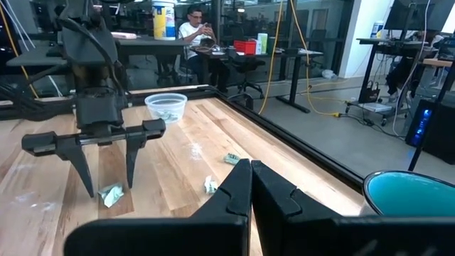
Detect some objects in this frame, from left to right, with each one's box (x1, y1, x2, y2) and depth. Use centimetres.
black standing desk: [6, 36, 190, 89]; 107.0 cm
white cylindrical container: [152, 0, 176, 41]; 118.1 cm
black office chair: [228, 24, 265, 99]; 282.2 cm
red plastic box: [234, 41, 257, 55]; 260.9 cm
black office chair: [309, 29, 326, 70]; 424.2 cm
black standing desk: [357, 38, 431, 103]; 263.7 cm
teal bowl: [360, 171, 455, 217]; 23.2 cm
black computer tower: [405, 100, 455, 165]; 214.6 cm

